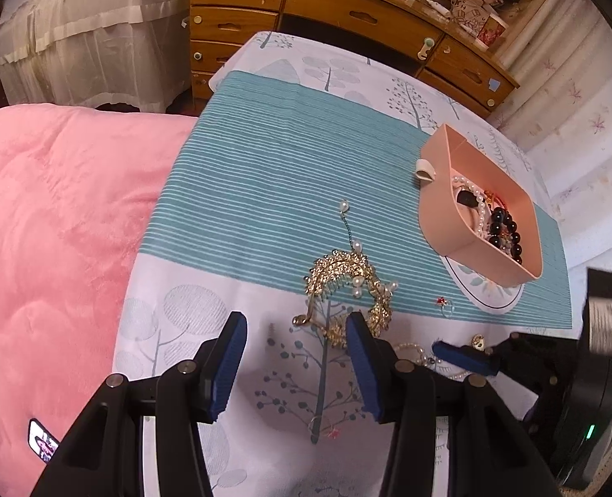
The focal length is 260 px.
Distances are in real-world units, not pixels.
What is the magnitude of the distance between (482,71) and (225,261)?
990mm

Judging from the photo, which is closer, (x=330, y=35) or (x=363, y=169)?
(x=363, y=169)

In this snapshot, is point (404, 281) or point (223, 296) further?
point (404, 281)

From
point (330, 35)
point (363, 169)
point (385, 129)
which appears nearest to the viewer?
point (363, 169)

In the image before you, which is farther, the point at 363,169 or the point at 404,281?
the point at 363,169

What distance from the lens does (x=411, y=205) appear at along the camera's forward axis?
231mm

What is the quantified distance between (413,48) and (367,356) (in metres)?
0.915

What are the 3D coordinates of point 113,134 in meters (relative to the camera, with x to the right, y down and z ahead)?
(-0.328, -0.197, 0.312)

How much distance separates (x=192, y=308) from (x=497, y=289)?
0.304 meters

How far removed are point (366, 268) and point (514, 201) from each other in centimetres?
26.6

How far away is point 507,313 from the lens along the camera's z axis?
223 mm

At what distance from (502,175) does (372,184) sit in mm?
188

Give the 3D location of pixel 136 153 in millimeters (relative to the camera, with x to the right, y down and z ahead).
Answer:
(-257, -145, 307)

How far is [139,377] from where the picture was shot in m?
0.129

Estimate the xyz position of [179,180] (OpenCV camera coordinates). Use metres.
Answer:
(-0.100, -0.054, 0.181)

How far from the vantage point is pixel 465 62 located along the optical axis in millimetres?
558

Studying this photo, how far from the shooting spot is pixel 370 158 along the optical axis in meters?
0.238

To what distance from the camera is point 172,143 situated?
1.067ft

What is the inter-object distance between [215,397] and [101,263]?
30.0 centimetres

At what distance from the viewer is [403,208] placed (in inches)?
8.88

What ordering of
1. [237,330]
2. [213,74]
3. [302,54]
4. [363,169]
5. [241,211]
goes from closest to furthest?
[237,330], [241,211], [363,169], [302,54], [213,74]

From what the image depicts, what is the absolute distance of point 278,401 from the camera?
0.485 ft

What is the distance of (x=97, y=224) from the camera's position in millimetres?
261
